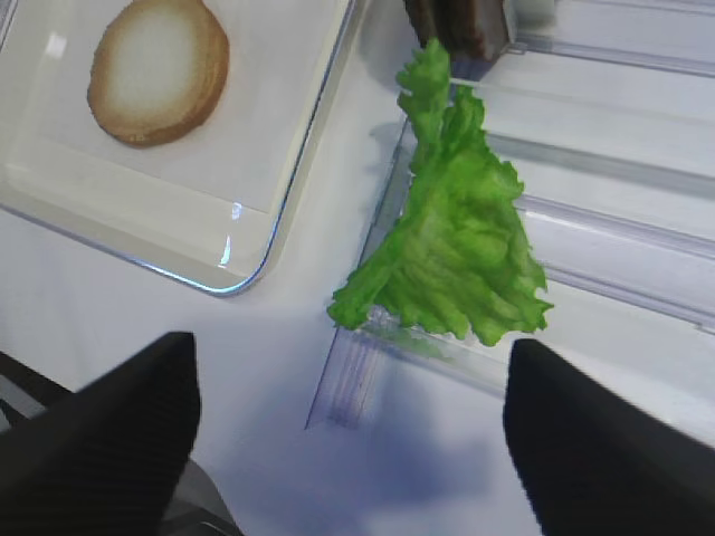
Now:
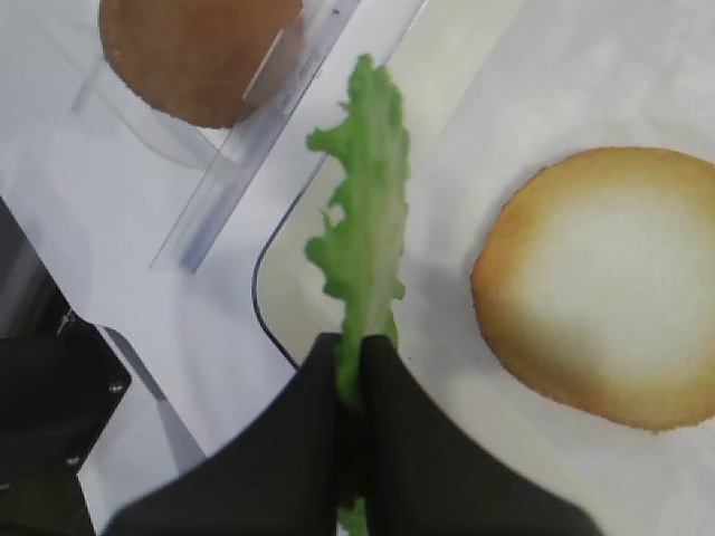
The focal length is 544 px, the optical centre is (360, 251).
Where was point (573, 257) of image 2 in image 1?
[128, 59]
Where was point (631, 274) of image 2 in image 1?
[153, 52]
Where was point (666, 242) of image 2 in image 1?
[162, 30]
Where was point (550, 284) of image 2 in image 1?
[121, 78]
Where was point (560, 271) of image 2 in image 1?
[124, 69]
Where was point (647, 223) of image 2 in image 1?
[153, 25]
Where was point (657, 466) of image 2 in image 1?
[205, 155]
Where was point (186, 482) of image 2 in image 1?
on the gripper
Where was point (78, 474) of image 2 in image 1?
out of view
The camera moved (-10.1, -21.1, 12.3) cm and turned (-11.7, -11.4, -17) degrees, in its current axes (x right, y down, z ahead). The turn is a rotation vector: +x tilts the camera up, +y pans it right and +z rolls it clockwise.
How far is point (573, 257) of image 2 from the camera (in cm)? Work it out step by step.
In image 1: (128, 59)
Lens distortion: small
With the camera's turn undone = (128, 59) rotated by (11.7, 11.4, 17) degrees = (313, -111)
Parallax in y = -111 − 257 = -368 px
Pixels from centre = -111 − 251 = -362 px
Depth = (focal length × move down − pixels from centre × move ahead) / parallax = (544 × (-21.1) − (-362) × 12.3) / (-368) = (-11478.4 − (-4452.6)) / (-368) = -7025.8 / (-368) = 19.1 cm
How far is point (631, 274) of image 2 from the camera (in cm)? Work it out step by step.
In image 1: (153, 52)
Lens distortion: small
With the camera's turn undone = (153, 52) rotated by (11.7, 11.4, 17) degrees = (340, -114)
Parallax in y = -114 − 274 = -388 px
Pixels from centre = -114 − 251 = -365 px
Depth = (focal length × move down − pixels from centre × move ahead) / parallax = (544 × (-21.1) − (-365) × 12.3) / (-388) = (-11478.4 − (-4489.5)) / (-388) = -6988.9 / (-388) = 18.0 cm
